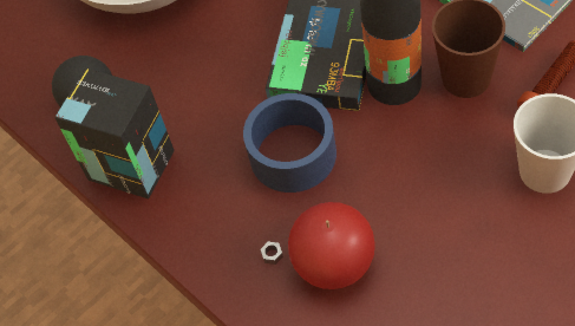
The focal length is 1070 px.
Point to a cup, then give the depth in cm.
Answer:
(550,136), 108.1 cm

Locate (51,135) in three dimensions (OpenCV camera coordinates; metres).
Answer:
(-0.258, -0.031, 1.185)

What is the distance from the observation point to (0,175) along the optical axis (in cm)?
230.5

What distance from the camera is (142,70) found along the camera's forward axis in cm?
121.7

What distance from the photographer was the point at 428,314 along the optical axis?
1.02m

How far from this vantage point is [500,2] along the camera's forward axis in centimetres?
119.6

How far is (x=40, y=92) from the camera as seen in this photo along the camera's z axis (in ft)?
3.99

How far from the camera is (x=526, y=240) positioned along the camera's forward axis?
3.452 feet

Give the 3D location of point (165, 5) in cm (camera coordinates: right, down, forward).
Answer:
(-13.9, -18.1, 122.6)

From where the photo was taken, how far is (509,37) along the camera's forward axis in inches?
46.10

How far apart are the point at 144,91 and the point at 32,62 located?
251mm

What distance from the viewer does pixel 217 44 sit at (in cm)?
122.5
